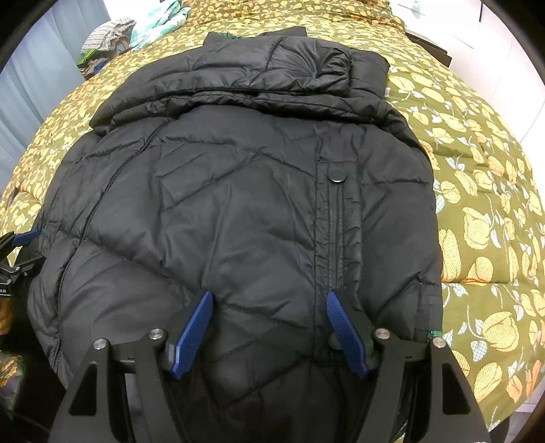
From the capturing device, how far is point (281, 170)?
14.0cm

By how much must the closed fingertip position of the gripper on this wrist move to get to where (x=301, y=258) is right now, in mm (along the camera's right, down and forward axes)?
(17, -23, -12)

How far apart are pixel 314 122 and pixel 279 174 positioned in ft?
0.269

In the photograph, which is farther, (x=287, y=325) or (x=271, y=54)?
(x=271, y=54)

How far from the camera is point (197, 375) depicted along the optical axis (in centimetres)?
8.7

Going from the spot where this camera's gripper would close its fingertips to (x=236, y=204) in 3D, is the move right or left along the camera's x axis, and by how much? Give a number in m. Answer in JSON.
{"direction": "left", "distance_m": 0.021}

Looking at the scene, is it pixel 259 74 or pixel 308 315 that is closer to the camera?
pixel 308 315

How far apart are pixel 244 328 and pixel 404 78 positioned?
43.7cm

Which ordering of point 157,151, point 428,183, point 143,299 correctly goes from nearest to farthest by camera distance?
point 143,299 → point 428,183 → point 157,151

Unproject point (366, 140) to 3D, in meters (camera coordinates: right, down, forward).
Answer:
(0.083, -0.080, 0.152)

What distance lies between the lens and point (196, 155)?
14.2 centimetres

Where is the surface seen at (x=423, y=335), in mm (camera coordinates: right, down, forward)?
(75, 49, 73)

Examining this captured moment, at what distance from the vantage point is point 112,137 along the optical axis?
0.655 feet

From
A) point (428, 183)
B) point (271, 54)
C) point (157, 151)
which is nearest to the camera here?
point (428, 183)

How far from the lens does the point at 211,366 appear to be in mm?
92

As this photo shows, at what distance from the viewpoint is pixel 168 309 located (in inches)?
3.86

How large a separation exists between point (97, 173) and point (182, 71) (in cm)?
17.1

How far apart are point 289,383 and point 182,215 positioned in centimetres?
11.5

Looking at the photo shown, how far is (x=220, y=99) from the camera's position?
0.587 feet

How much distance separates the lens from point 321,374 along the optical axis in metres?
0.090

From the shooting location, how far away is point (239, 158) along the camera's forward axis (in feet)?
0.463

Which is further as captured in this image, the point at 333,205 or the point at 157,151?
the point at 157,151

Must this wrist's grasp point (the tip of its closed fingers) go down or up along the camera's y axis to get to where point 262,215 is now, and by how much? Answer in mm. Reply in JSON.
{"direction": "up", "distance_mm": 48}

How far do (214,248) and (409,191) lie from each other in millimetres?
129

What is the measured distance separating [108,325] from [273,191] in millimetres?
131

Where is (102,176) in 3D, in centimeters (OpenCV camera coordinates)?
(-16.8, -5.8, 15.5)

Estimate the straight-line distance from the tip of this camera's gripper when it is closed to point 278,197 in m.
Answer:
0.060
